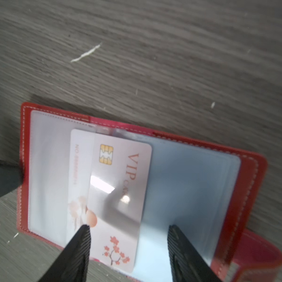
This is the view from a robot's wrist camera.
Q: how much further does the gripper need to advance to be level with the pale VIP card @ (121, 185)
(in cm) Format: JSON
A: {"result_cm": 1.4}
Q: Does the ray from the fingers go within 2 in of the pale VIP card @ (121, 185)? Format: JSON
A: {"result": true}
